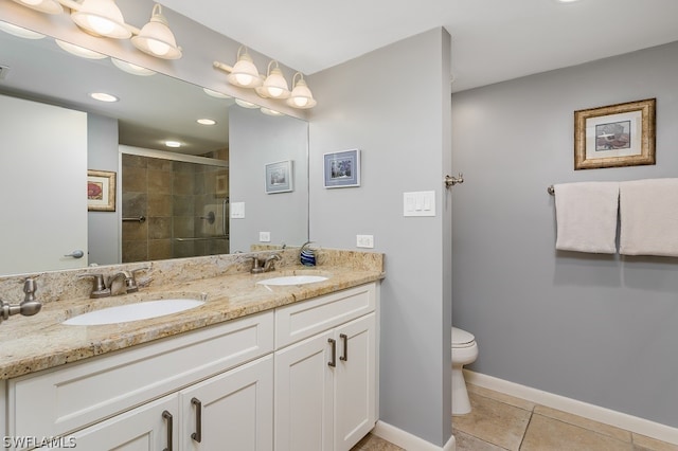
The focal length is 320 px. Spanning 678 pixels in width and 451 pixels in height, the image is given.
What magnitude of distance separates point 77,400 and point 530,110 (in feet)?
8.76

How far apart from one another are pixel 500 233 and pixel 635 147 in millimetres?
875

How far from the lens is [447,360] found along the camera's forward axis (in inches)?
66.9

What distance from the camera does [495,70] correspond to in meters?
2.12

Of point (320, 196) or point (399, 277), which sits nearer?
point (399, 277)

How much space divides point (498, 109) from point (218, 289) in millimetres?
2203

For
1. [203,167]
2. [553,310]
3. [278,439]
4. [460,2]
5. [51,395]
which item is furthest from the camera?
[553,310]

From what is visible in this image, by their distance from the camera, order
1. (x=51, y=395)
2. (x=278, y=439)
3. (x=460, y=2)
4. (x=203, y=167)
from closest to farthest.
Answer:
(x=51, y=395)
(x=278, y=439)
(x=460, y=2)
(x=203, y=167)

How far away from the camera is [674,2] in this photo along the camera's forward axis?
1.47 meters

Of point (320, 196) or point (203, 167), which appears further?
point (320, 196)

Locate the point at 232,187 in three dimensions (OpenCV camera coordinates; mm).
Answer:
(-630, -222, 1894)

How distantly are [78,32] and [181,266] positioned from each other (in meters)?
1.04

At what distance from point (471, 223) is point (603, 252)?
2.59 feet

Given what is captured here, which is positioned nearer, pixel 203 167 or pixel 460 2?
pixel 460 2

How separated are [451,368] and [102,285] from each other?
1859mm

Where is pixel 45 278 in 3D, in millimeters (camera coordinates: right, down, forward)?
(-1073, 195, 1169)

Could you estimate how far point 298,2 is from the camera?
1486 mm

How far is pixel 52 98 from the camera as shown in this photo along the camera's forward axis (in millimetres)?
1240

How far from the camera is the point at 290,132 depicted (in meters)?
2.16

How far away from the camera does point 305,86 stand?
2.01 metres

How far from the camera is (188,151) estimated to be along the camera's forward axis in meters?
1.69

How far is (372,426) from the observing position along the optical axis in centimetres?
176

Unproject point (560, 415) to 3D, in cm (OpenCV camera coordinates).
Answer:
(140, 120, 201)
